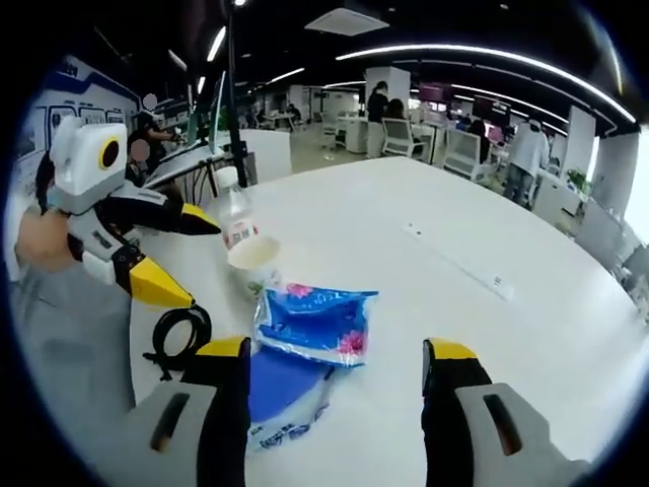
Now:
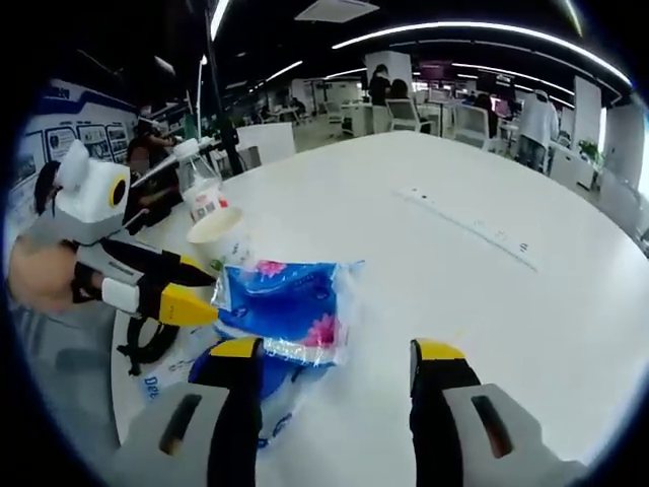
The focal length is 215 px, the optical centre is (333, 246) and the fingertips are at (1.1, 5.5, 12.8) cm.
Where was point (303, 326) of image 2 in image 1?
[335, 338]
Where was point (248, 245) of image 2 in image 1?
[279, 269]
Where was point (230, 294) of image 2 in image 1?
[271, 312]
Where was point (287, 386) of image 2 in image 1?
[321, 383]
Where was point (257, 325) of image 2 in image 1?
[295, 337]
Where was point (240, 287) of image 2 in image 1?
[280, 307]
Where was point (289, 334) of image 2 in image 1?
[323, 343]
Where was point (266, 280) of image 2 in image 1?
[297, 301]
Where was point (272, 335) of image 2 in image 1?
[308, 344]
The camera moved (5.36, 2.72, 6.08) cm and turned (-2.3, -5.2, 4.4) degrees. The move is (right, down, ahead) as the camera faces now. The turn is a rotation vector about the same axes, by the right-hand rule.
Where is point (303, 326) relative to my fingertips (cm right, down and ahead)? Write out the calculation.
Same point in image 1: (335, 338)
Lens distortion: small
Corrected for the turn = (335, 338) rotated by (2.3, 5.2, -4.4) degrees = (361, 327)
Shift in x = 361 - 303 = 58 px
Pixels from centre = 361 - 333 = 28 px
Depth = (focal length * move right - pixels from centre * move ahead) / shift = (215 * 5.36 - 28 * 6.08) / 58 = (1152.4 - 170.24) / 58 = 982.16 / 58 = 16.9 cm
Right of the camera ≈ -2.5 cm
Down from the camera ≈ 6.6 cm
From the fingertips = (right, down, depth) - fingertips = (-2.5, 6.6, 16.9) - (1.1, 5.5, 12.8) = (-3.6, 1.1, 4.1) cm
Between the fingers? no
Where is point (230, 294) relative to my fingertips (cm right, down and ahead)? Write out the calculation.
Same point in image 1: (271, 312)
Lens distortion: too large to triangulate
Estimated depth ≈ 19.3 cm
Right of the camera ≈ -10.2 cm
Down from the camera ≈ 4.7 cm
From the fingertips = (right, down, depth) - fingertips = (-10.2, 4.7, 19.3) - (1.1, 5.5, 12.8) = (-11.3, -0.8, 6.5) cm
Between the fingers? no
